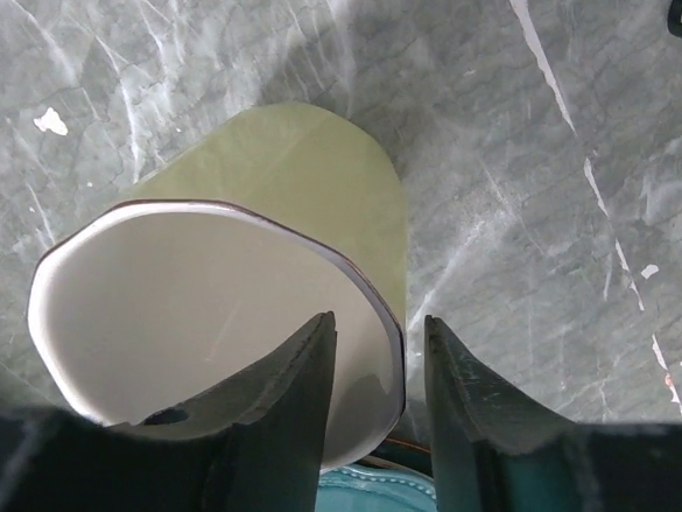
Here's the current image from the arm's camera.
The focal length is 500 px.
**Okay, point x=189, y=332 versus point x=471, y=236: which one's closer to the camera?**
Point x=189, y=332.

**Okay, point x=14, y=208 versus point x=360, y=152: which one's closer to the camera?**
Point x=360, y=152.

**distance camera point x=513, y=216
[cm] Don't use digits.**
Twenty-one centimetres.

